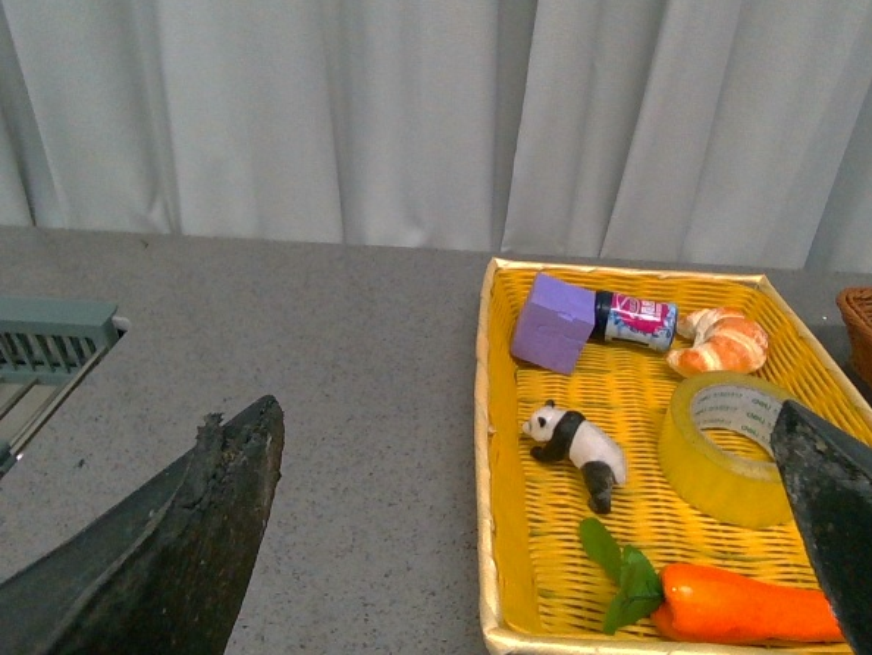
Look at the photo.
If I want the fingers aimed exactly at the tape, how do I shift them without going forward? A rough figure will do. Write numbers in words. seventeen centimetres to the right, twenty-three centimetres down
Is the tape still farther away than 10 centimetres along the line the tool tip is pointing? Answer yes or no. yes
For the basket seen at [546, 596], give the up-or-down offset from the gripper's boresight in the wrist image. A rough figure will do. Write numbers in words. twenty-six centimetres down
